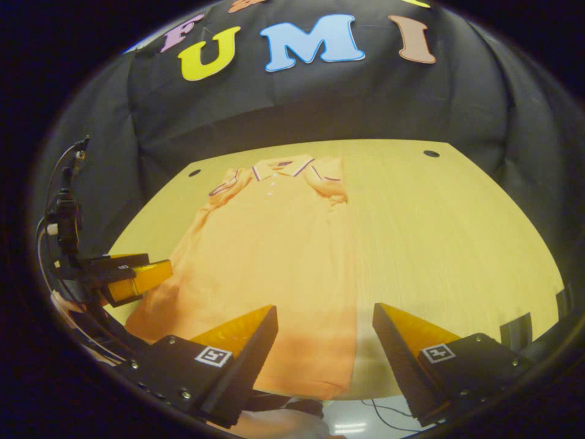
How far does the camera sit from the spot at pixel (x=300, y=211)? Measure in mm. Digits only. 364
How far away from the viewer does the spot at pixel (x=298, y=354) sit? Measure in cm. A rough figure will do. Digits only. 17
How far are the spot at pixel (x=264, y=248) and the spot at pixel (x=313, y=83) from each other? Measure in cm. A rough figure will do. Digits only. 63
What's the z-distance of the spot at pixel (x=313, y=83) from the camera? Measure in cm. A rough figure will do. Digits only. 52
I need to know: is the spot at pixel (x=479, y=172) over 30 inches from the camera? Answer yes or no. no
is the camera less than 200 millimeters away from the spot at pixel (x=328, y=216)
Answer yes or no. no
